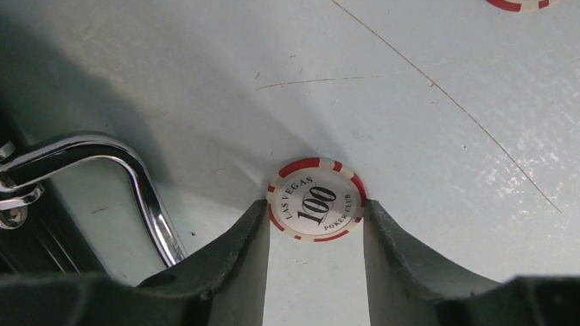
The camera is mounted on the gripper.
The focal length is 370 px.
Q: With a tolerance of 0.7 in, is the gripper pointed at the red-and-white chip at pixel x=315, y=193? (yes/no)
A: yes
